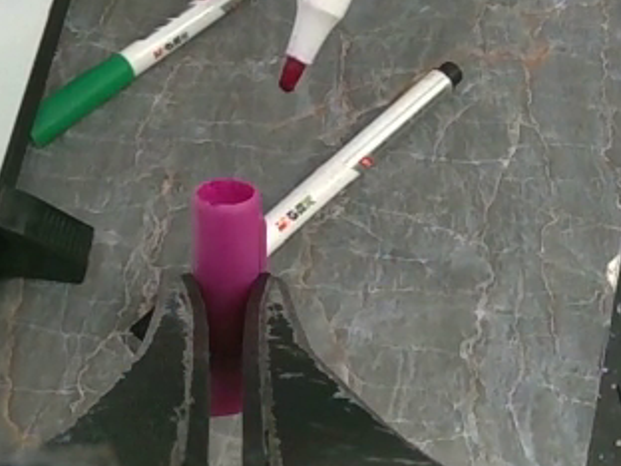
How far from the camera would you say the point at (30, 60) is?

The point at (30, 60) sits about 26.0 cm away.

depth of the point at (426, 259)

I'd estimate 27.0 cm.

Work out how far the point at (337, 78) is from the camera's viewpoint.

The point at (337, 78) sits about 29.9 cm away.

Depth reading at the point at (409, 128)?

Approximately 29.2 cm.

